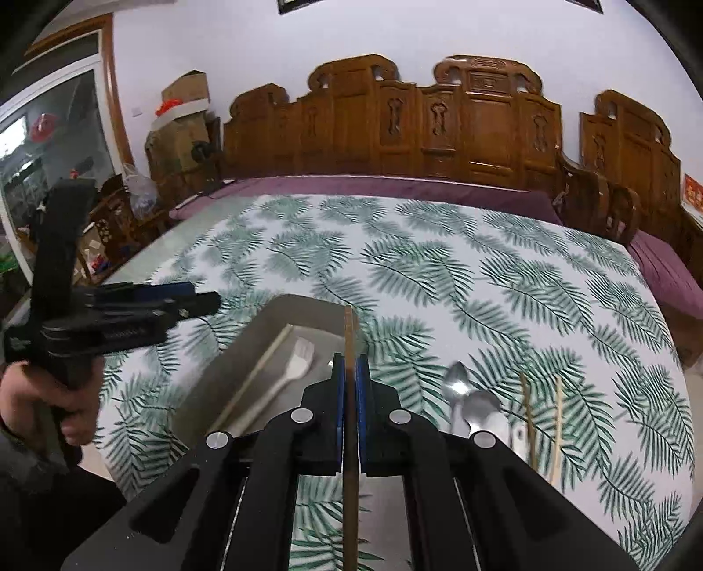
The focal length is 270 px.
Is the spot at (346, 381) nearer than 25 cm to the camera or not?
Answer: Yes.
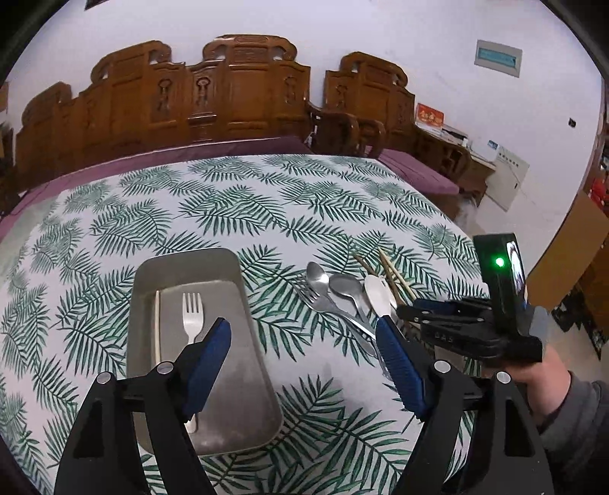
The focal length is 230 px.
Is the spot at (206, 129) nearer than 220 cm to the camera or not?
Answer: Yes.
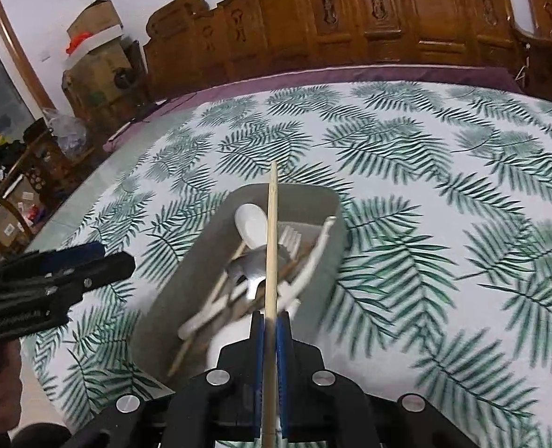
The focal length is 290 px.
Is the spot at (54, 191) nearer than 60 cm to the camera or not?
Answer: No.
